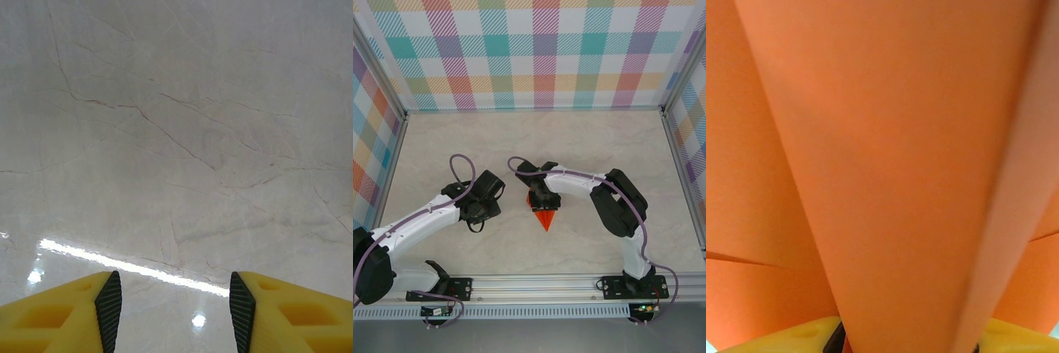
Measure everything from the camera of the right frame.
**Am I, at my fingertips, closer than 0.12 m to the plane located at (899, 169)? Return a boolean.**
true

